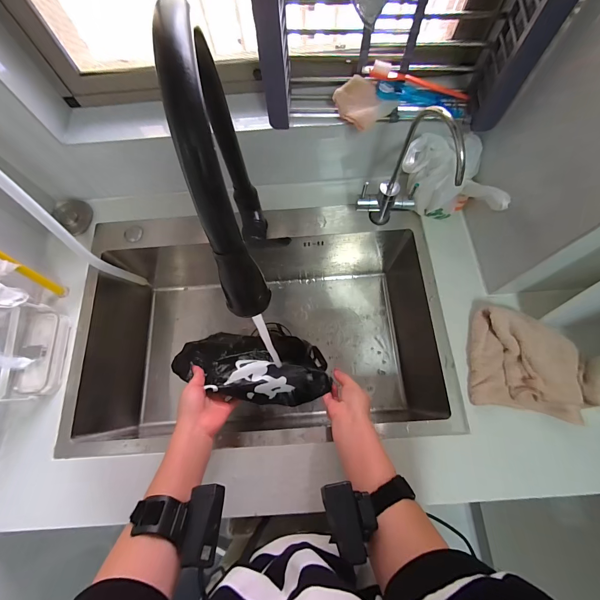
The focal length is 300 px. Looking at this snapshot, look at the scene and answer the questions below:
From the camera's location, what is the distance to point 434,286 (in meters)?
0.551

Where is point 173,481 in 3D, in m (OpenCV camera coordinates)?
(-0.145, 0.208, 0.348)

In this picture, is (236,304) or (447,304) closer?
(236,304)

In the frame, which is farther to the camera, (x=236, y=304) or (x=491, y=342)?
(x=491, y=342)

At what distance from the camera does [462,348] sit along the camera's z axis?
0.519 metres

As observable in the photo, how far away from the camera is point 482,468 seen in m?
0.463

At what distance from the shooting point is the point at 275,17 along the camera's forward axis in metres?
0.341

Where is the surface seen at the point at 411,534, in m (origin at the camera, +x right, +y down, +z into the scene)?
(0.110, 0.232, 0.300)

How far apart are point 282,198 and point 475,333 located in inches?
17.86

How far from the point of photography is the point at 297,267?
0.748 metres

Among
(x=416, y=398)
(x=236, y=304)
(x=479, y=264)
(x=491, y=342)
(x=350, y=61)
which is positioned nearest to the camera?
(x=236, y=304)

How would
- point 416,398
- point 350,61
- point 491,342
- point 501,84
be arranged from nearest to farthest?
point 501,84
point 350,61
point 491,342
point 416,398

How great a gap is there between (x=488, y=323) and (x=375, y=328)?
10.47 inches

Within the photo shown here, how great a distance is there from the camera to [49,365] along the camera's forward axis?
500mm

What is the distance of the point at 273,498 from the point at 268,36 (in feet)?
2.012

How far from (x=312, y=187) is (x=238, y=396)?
17.10 inches

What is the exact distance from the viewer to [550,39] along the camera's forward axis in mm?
348

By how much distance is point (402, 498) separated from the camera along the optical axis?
32.5cm

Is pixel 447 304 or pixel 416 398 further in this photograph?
pixel 416 398

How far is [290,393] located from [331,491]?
0.583 feet

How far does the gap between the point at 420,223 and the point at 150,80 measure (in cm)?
59.5

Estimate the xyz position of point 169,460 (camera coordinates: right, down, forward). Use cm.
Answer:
(-15.7, 19.3, 36.5)

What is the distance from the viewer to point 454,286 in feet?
1.788
